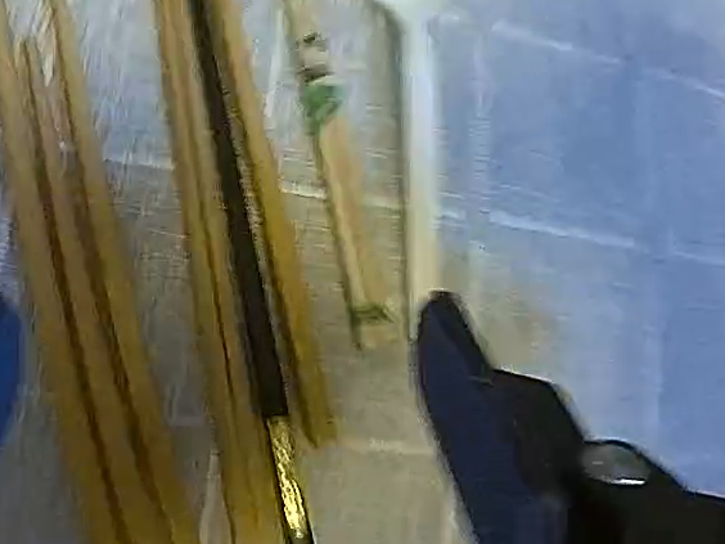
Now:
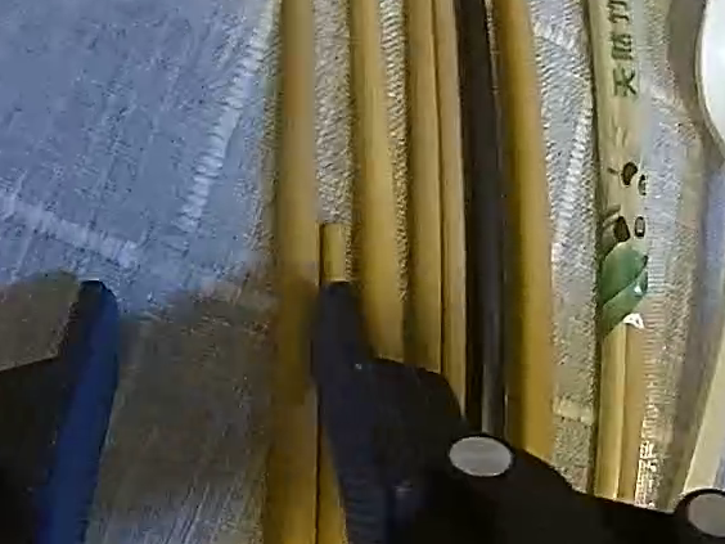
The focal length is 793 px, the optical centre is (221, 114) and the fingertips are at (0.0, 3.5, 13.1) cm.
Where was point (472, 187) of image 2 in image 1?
[208, 74]
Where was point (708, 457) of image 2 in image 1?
[424, 213]
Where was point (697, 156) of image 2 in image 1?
[382, 26]
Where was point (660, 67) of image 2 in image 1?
out of view
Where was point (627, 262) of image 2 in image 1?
[319, 92]
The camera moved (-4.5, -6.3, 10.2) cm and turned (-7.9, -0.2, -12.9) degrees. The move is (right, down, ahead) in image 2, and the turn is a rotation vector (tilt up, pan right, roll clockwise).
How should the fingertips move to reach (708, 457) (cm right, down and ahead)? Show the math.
In image 1: (424, 213)
Lens distortion: too large to triangulate
Depth by eye ≈ 13.8 cm
Right of the camera ≈ 10.7 cm
Down from the camera ≈ 7.5 cm
Offset = (right, down, depth) − fingertips = (10.7, 7.5, 13.8) − (0.0, 3.5, 13.1) = (10.7, 4.0, 0.7) cm
Between the fingers? no
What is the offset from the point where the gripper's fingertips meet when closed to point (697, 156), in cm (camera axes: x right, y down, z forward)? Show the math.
In image 1: (382, 26)
Lens distortion: too large to triangulate
Depth by eye ≈ 15.8 cm
Right of the camera ≈ 10.9 cm
Down from the camera ≈ 0.9 cm
Offset = (right, down, depth) − fingertips = (10.9, 0.9, 15.8) − (0.0, 3.5, 13.1) = (10.9, -2.6, 2.7) cm
Between the fingers? no
